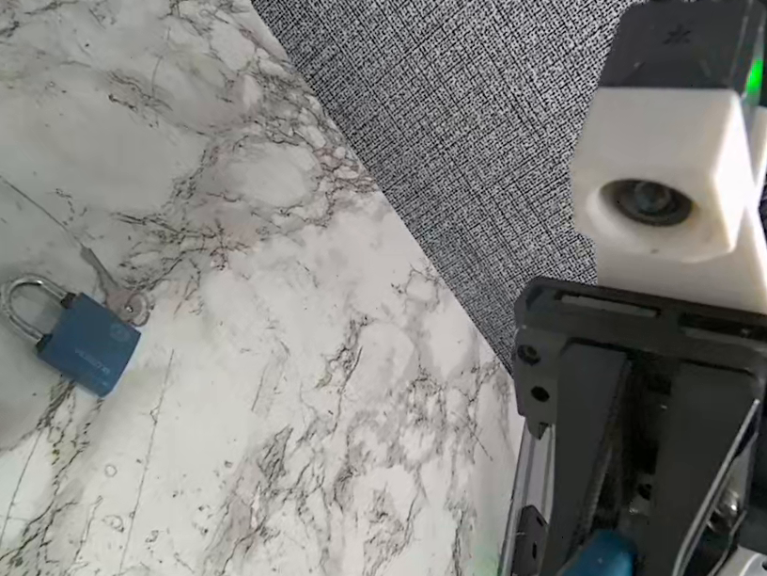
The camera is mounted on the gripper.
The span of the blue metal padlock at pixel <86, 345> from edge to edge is 3cm.
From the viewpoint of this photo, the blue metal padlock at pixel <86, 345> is 30cm away.
